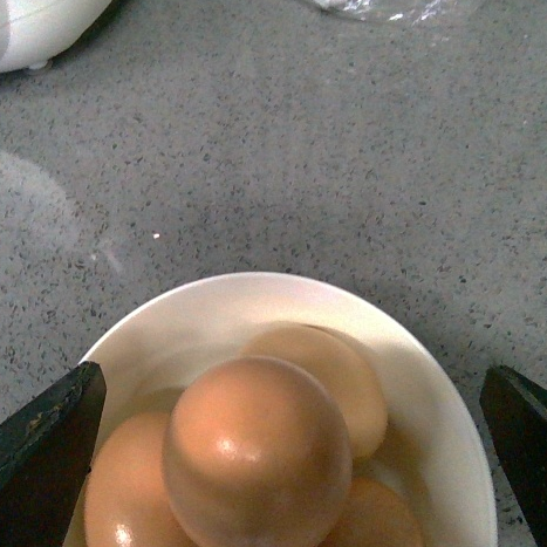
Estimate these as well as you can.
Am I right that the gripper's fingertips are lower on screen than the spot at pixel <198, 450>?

no

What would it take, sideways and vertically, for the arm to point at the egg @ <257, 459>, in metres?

left by 0.006, then down by 0.002

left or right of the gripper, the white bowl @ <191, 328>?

left

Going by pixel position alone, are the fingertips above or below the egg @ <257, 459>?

above

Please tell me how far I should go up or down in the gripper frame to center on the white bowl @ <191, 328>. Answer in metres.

down by 0.021

